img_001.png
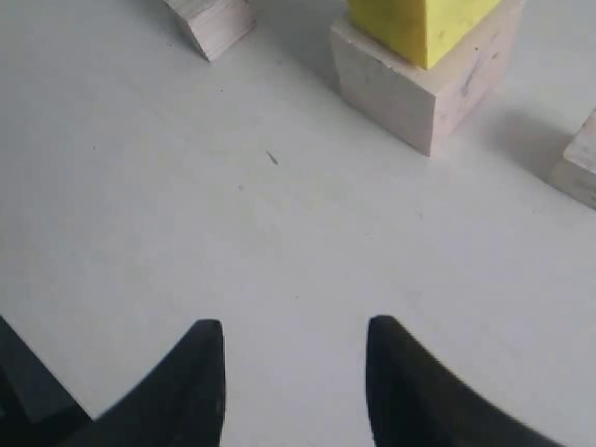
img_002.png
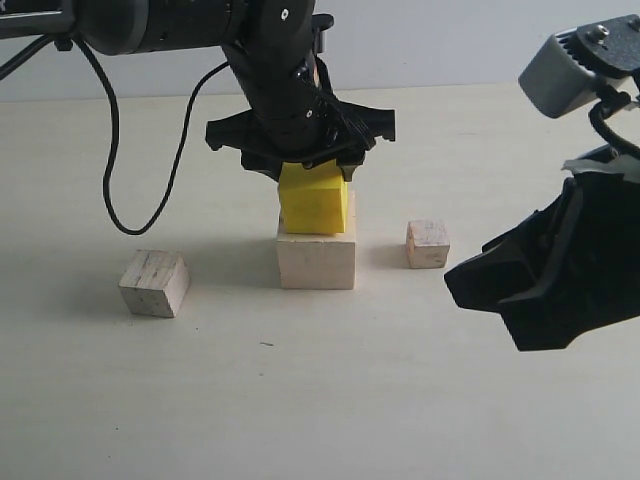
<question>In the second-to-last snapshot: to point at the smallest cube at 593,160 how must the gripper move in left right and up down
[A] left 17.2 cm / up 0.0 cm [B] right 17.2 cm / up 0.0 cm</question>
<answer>[B]</answer>
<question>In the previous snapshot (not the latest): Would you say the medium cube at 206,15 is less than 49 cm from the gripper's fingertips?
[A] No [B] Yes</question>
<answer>[B]</answer>
